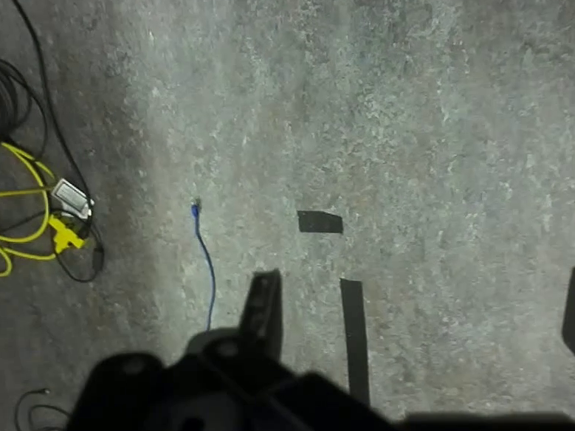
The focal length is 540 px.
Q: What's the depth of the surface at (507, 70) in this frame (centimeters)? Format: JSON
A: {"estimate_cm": 90.6}
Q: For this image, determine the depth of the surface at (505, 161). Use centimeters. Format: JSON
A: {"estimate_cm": 95.7}
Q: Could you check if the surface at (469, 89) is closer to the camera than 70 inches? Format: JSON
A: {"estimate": true}
